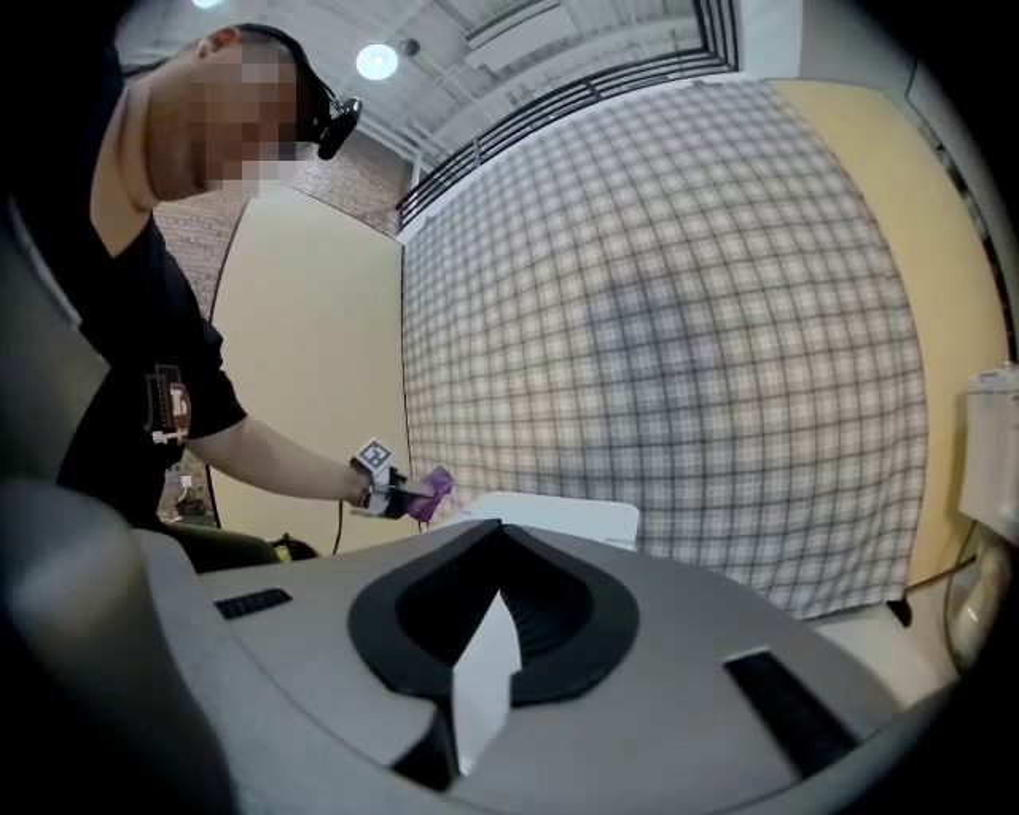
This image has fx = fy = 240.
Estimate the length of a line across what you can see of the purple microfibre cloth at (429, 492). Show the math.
Actual span ~ 12.9 cm
Edges: (412, 517), (445, 470)
Span in the image = sqrt((445 - 412)**2 + (517 - 470)**2) = 57 px
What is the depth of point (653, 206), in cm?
50.0
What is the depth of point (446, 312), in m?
0.98
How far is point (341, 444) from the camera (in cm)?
88.1
